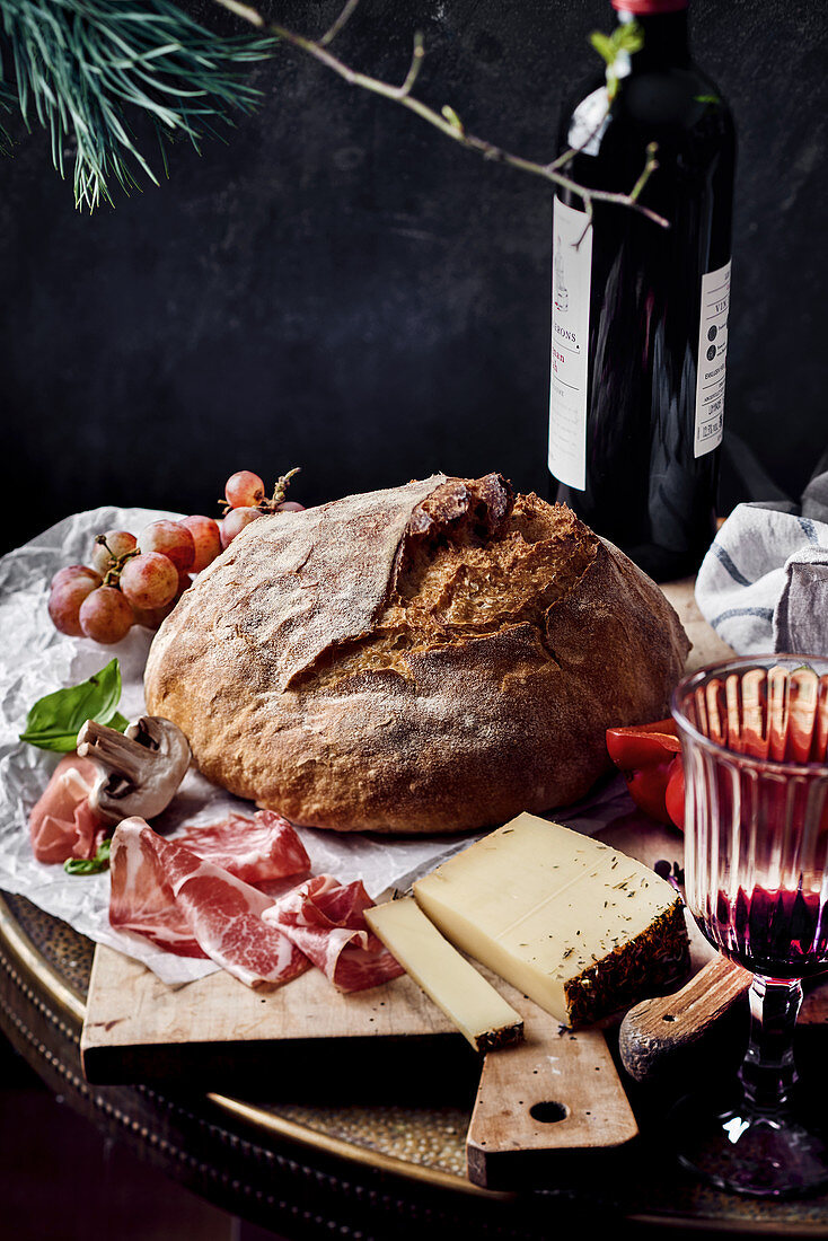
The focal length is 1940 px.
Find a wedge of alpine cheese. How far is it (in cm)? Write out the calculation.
Location: (560, 918)
Endpoints: (433, 871), (687, 966)
Apparent size = √((687 − 433)² + (966 − 871)²) = 271 px
Real size ≈ 8.7 cm
Distance = focal length × real size / apparent size = 1940 × 8.7 / 271 = 62.3 cm
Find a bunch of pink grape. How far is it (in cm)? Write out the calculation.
Location: (152, 563)
Endpoints: (56, 625), (294, 472)
Apparent size = √((294 − 56)² + (625 − 472)²) = 283 px
Real size ≈ 11.7 cm
Distance = focal length × real size / apparent size = 1940 × 11.7 / 283 = 80.2 cm
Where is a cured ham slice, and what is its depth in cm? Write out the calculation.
Location: (196, 907)
Endpoints: (112, 853), (296, 975)
Apparent size = √((296 − 112)² + (975 − 853)²) = 221 px
Real size ≈ 7.3 cm
Distance = focal length × real size / apparent size = 1940 × 7.3 / 221 = 64.1 cm
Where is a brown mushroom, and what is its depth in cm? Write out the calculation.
Location: (134, 766)
Endpoints: (89, 798), (183, 733)
Apparent size = √((183 − 89)² + (798 − 733)²) = 114 px
Real size ≈ 4.0 cm
Distance = focal length × real size / apparent size = 1940 × 4.0 / 114 = 68.1 cm
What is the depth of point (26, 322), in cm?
94.5
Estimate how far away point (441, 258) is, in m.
0.936
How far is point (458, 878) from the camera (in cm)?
64.0
